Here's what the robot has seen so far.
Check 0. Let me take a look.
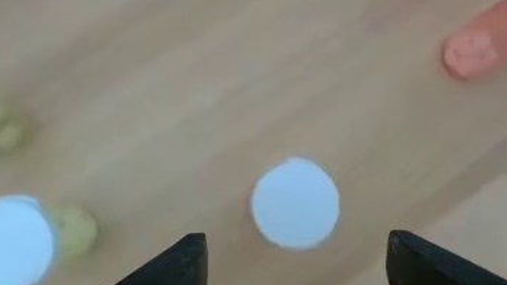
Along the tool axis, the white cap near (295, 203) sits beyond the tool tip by 0.028 m.
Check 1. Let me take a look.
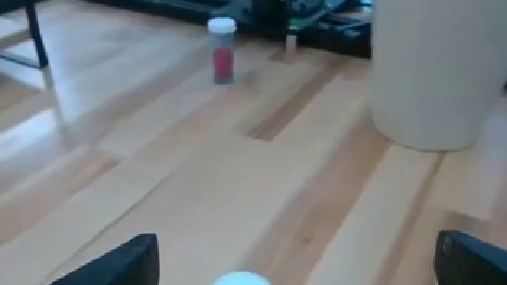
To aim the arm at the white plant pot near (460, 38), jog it 0.133 m to the right and 0.032 m up.
